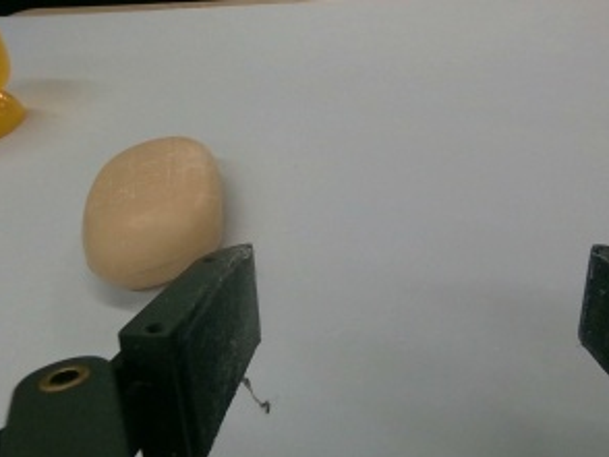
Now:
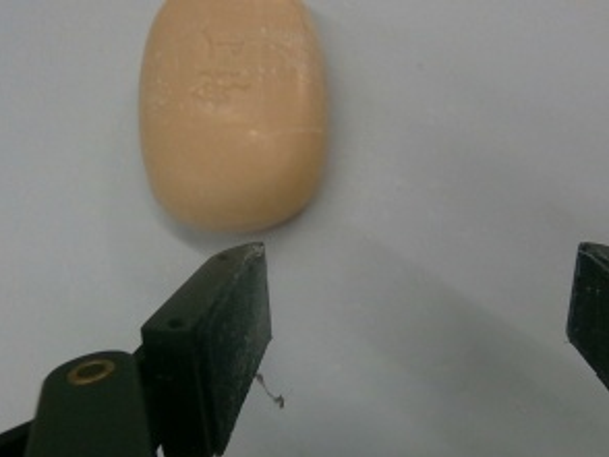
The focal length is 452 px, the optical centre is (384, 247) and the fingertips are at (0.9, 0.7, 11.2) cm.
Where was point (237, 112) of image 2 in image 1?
[152, 196]
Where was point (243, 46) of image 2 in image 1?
[157, 163]
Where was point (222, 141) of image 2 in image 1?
[141, 213]
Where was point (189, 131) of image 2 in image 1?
[117, 213]
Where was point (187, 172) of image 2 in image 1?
[114, 238]
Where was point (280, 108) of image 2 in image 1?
[184, 188]
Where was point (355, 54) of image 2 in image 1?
[249, 173]
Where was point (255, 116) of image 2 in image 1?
[166, 196]
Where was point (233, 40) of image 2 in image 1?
[150, 162]
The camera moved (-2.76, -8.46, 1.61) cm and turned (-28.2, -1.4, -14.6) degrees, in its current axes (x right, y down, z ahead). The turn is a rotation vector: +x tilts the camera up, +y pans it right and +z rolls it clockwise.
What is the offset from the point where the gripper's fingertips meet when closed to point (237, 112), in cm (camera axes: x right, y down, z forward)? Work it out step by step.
Match in image 1: (152, 196)
Lens distortion: small
With the camera's turn undone = (152, 196) rotated by (28.2, 1.4, 14.6) degrees = (168, -137)
Disparity in y = -137 - 112 = -249 px
Pixels from centre = -137 - 247 = -384 px
Depth = (focal length * move down - pixels from centre * move ahead) / disparity = (452 * (-8.46) - (-384) * 1.61) / (-249) = (-3823.92 - (-618.24)) / (-249) = -3205.68 / (-249) = 12.9 cm
Right of the camera = (x - centre x) * depth / focal length = (237 - 384) * 12.9 / 452 = -4.2 cm
Down from the camera = (y - centre y) * depth / focal length = (112 - 247) * 12.9 / 452 = -3.9 cm
From the fingertips = (right, down, depth) - fingertips = (-4.2, -3.9, 12.9) - (0.9, 0.7, 11.2) = (-5.1, -4.6, 1.7) cm
Between the fingers? no
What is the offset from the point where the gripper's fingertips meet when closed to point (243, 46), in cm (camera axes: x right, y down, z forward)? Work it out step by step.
Match in image 1: (157, 163)
Lens distortion: small
With the camera's turn undone = (157, 163) rotated by (28.2, 1.4, 14.6) degrees = (175, -188)
Disparity in y = -188 - 46 = -234 px
Pixels from centre = -188 - 247 = -435 px
Depth = (focal length * move down - pixels from centre * move ahead) / disparity = (452 * (-8.46) - (-435) * 1.61) / (-234) = (-3823.92 - (-700.35)) / (-234) = -3123.57 / (-234) = 13.3 cm
Right of the camera = (x - centre x) * depth / focal length = (243 - 384) * 13.3 / 452 = -4.1 cm
Down from the camera = (y - centre y) * depth / focal length = (46 - 247) * 13.3 / 452 = -5.9 cm
From the fingertips = (right, down, depth) - fingertips = (-4.1, -5.9, 13.3) - (0.9, 0.7, 11.2) = (-5.0, -6.6, 2.1) cm
Between the fingers? no
